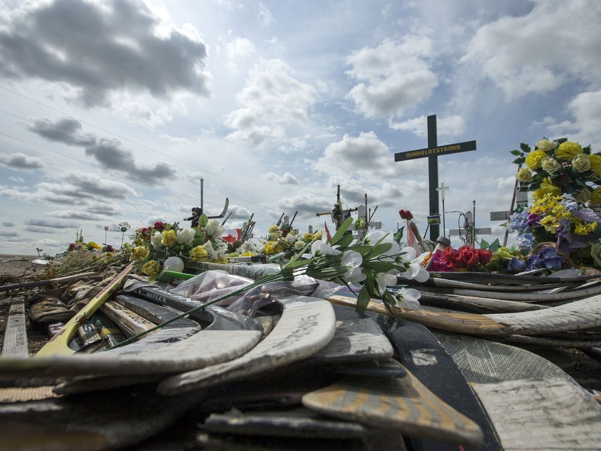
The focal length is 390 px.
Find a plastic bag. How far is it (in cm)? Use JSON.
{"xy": [252, 296], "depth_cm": 80.4}
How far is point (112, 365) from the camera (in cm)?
37.7
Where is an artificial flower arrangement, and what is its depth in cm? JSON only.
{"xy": [360, 265], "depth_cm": 67.9}
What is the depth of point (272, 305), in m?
0.79
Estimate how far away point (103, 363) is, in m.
0.38
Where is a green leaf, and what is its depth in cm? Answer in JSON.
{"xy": [382, 266], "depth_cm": 67.2}
